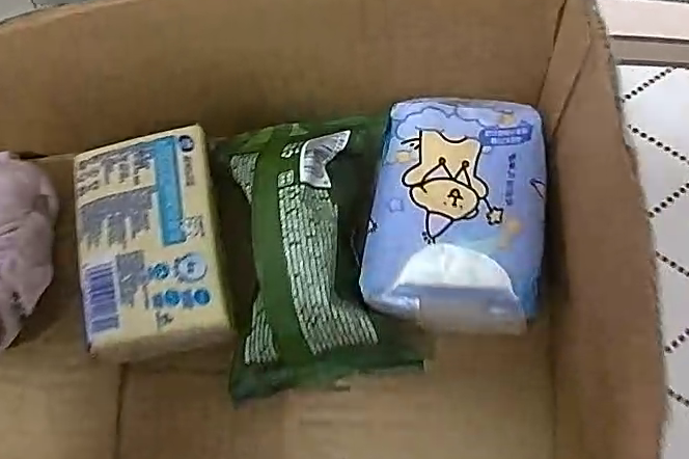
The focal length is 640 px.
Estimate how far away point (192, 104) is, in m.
0.267
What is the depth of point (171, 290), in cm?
24.1
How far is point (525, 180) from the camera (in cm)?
24.1
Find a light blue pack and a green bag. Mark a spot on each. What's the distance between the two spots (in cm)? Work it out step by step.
Light blue pack: at (455, 244), depth ~ 24.3 cm
Green bag: at (304, 178), depth ~ 23.3 cm
Gap across the image ~ 6.2 cm
Depth gap = 24.3 - 23.3 = 1.0 cm
Distance = sqrt(gap across the image**2 + depth gap**2) = sqrt(6.2**2 + 1.0**2) = 6.3 cm
